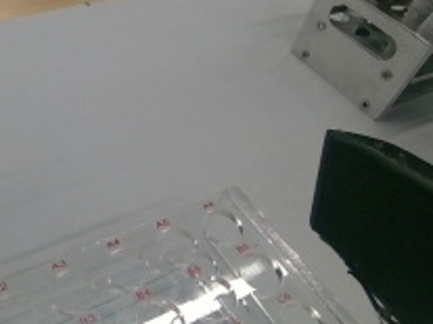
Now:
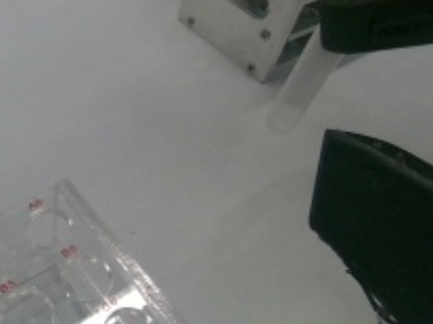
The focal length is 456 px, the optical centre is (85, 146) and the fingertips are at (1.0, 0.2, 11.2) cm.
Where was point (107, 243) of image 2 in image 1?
[277, 243]
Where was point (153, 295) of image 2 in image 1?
[320, 293]
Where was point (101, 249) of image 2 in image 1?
[268, 249]
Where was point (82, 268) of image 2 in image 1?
[247, 265]
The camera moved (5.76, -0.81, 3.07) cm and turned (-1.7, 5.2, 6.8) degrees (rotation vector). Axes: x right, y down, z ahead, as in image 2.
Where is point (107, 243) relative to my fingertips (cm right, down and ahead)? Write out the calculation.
In image 1: (277, 243)
Lens distortion: small
Corrected for the turn = (277, 243) rotated by (1.7, -5.2, -6.8) degrees = (238, 206)
Disparity in x = 238 − 107 = 131 px
Pixels from centre = 238 − 85 = 153 px
Depth = (focal length × move right − pixels from centre × move ahead) ÷ disparity = (456 × 5.76 − 153 × 3.07) ÷ 131 = (2626.56 − 469.71) ÷ 131 = 2156.85 ÷ 131 = 16.5 cm
Right of the camera = (x − centre x) × depth ÷ focal length = (107 − 85) × 16.5 ÷ 456 = 0.8 cm
Down from the camera = (y − centre y) × depth ÷ focal length = (243 − 146) × 16.5 ÷ 456 = 3.5 cm
From the fingertips = (right, down, depth) − fingertips = (0.8, 3.5, 16.5) − (1.0, 0.2, 11.2) = (-0.2, 3.3, 5.3) cm
Between the fingers? no
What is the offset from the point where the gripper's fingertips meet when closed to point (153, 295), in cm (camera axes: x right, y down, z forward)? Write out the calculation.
In image 1: (320, 293)
Lens distortion: small
Corrected for the turn = (320, 293) rotated by (1.7, -5.2, -6.8) degrees = (282, 247)
Disparity in x = 282 − 153 = 129 px
Pixels from centre = 282 − 85 = 197 px
Depth = (focal length × move right − pixels from centre × move ahead) ÷ disparity = (456 × 5.76 − 197 × 3.07) ÷ 129 = (2626.56 − 604.79) ÷ 129 = 2021.77 ÷ 129 = 15.7 cm
Right of the camera = (x − centre x) × depth ÷ focal length = (153 − 85) × 15.7 ÷ 456 = 2.3 cm
Down from the camera = (y − centre y) × depth ÷ focal length = (295 − 146) × 15.7 ÷ 456 = 5.1 cm
From the fingertips = (right, down, depth) − fingertips = (2.3, 5.1, 15.7) − (1.0, 0.2, 11.2) = (1.3, 4.9, 4.5) cm
Between the fingers? no
